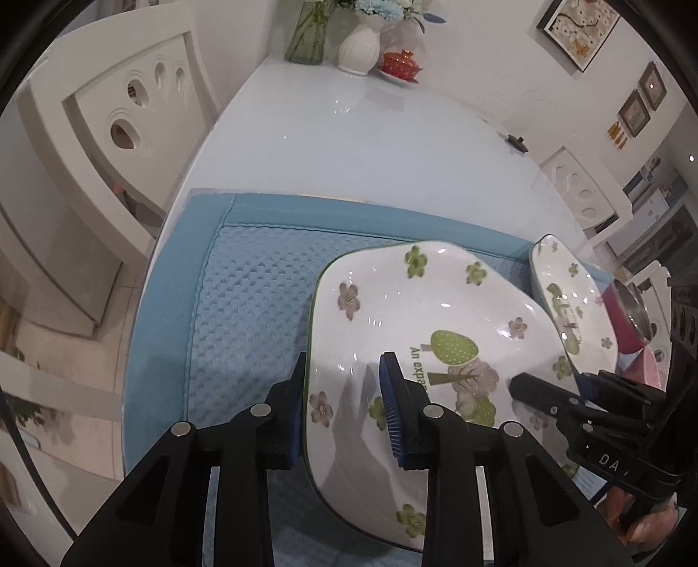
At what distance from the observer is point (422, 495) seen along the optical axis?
10.0cm

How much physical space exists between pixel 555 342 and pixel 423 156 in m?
0.27

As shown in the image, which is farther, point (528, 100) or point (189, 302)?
point (528, 100)

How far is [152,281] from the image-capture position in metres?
0.13

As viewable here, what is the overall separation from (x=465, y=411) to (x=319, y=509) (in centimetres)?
9.8

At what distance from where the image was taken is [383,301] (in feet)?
0.47

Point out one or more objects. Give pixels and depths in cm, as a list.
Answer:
- blue mat (244, 305): 13.8 cm

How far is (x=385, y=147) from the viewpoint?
29.0cm

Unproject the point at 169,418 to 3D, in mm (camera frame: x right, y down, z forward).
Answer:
(-86, 62, 97)

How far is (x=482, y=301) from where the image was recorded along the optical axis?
0.17 m

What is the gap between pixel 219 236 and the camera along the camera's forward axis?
153 mm

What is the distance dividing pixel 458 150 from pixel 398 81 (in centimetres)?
32.4

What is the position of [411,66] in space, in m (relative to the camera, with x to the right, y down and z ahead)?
(0.155, -0.537, 0.463)

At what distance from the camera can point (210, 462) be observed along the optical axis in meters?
0.06

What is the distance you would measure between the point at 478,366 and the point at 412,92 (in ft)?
2.11

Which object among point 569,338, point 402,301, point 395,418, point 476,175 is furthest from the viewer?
point 476,175

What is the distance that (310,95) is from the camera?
1.089 feet

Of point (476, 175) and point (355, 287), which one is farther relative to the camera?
point (476, 175)
